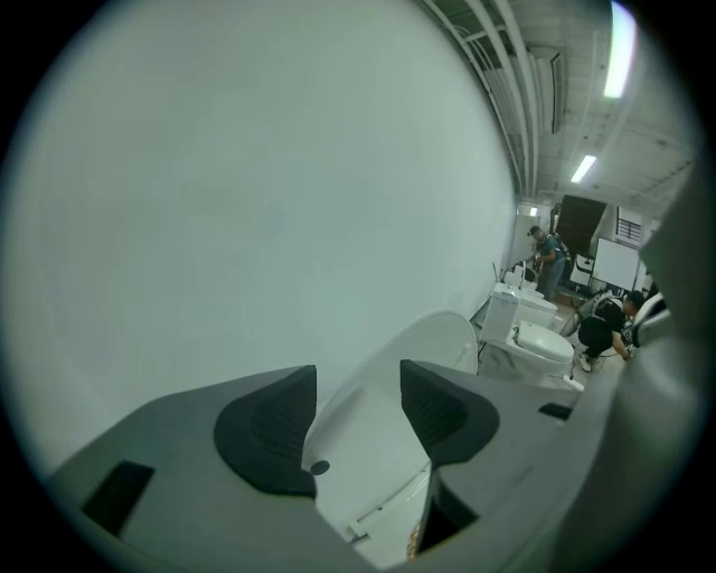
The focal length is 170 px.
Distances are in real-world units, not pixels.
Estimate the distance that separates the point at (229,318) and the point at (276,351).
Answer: 12.8 centimetres.
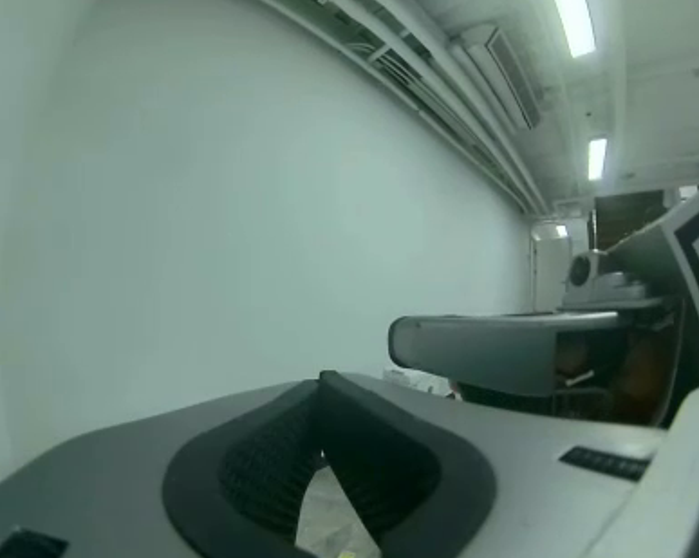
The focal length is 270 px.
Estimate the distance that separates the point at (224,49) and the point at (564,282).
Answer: 570.3 centimetres.
